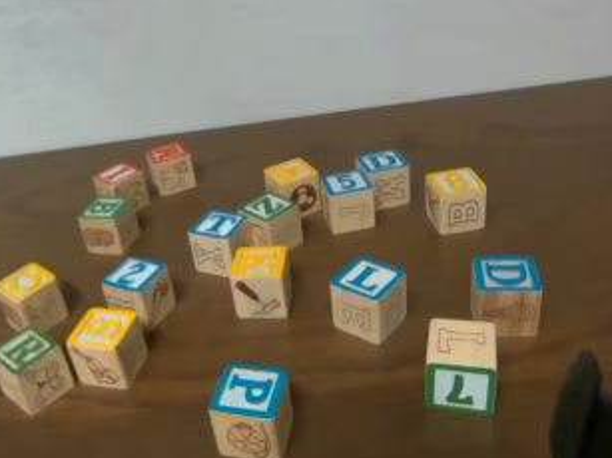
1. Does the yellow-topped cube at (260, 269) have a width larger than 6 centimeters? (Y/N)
N
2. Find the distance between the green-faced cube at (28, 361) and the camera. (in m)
0.329 meters
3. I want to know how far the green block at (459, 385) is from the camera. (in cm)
28.9 centimeters
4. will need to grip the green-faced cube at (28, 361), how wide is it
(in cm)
3.7 centimeters
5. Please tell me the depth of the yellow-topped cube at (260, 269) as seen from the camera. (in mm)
365 millimeters
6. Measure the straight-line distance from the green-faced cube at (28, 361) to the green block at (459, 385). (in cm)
20.9 centimeters
